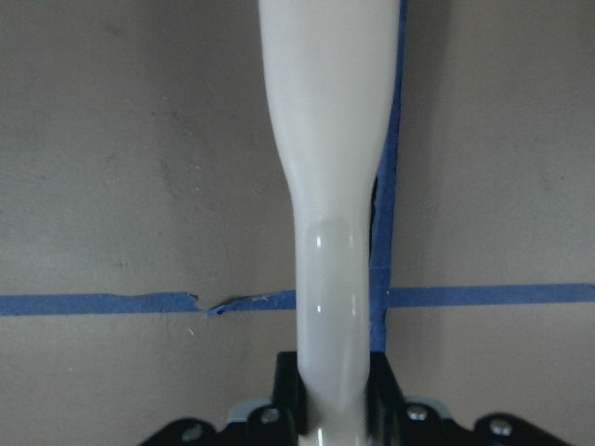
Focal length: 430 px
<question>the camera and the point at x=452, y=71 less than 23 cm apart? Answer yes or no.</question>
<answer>yes</answer>
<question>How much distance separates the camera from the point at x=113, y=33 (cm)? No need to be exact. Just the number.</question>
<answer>16</answer>
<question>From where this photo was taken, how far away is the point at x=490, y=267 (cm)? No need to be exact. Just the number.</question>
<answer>20</answer>
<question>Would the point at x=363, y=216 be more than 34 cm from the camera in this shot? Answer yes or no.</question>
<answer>no</answer>
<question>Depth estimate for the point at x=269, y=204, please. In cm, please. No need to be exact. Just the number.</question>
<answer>18</answer>
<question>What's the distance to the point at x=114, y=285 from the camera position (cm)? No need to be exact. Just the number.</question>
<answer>19</answer>
